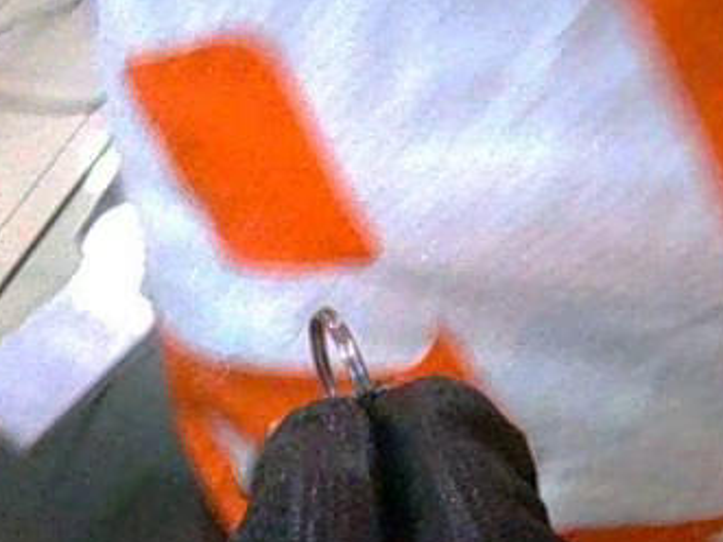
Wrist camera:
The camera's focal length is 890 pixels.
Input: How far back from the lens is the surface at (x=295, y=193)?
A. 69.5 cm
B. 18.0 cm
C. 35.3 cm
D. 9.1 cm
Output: B
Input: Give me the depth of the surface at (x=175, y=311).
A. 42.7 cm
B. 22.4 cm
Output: B
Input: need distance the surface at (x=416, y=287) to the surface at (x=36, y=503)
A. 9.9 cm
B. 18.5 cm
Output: B
